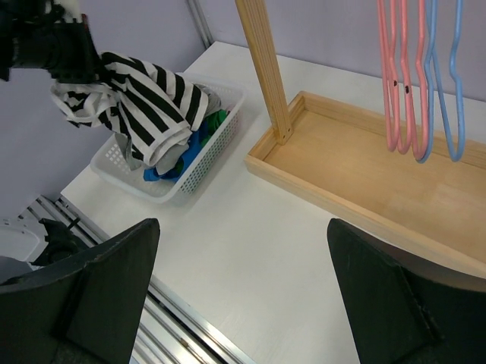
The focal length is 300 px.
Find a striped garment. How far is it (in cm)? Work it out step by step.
Pixel: (146, 102)
Edge pixels: (112, 130), (149, 63)
Size in pixels = √((149 - 112)² + (130 - 63)²) = 77 px
Real size ≈ 14.5 cm
Depth = focal length · real size / size in pixels = 300 · 14.5 / 77 = 56.5 cm
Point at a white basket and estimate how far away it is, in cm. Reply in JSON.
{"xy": [108, 164], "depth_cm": 71.5}
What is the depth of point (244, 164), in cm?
70.8
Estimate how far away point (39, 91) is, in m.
0.712
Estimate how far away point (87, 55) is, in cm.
43.9
